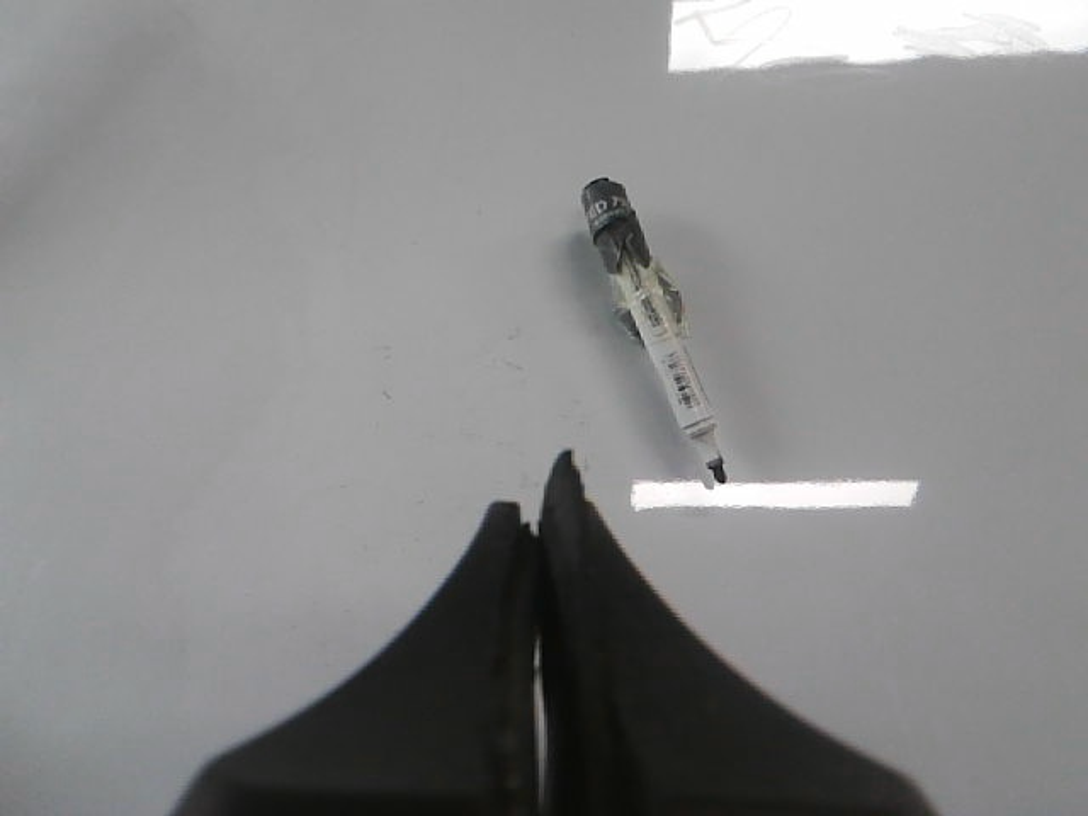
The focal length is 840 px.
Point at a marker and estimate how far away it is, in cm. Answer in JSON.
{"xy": [648, 298], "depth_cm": 34.1}
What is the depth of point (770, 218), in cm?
37.2
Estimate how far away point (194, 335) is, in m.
0.376
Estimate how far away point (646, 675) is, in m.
0.071
